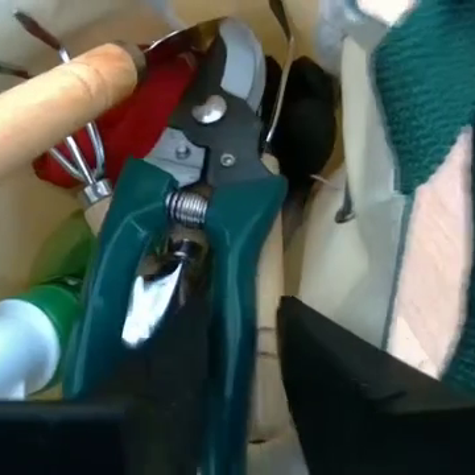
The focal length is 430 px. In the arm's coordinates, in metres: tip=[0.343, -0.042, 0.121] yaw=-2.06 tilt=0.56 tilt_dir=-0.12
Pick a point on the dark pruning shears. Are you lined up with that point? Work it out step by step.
Dark pruning shears: pixel (234, 238)
Going straight down, the gripper lands at: (238, 311)
Gap right in the picture ≈ 0.000 m
Gap up in the picture ≈ 0.018 m
Picture right, in the arm's axes = (cos(yaw), sin(yaw)) = (cos(-2.06), sin(-2.06)) = (-0.470, -0.883)
Picture up, in the arm's axes = (-sin(yaw), cos(yaw)) = (0.883, -0.470)
Move = gap right × picture right + gap up × picture up = 0.000 × (-0.470, -0.883) + 0.018 × (0.883, -0.470) = (0.016, -0.008) m
New position = tip + move = (0.343, -0.042) + (0.016, -0.008) = (0.359, -0.050) m
Distance to move = √(0.016² + (-0.008)²) = 0.018 m
Lined up (within 0.02 m)? 0.018 < 0.02, so yes
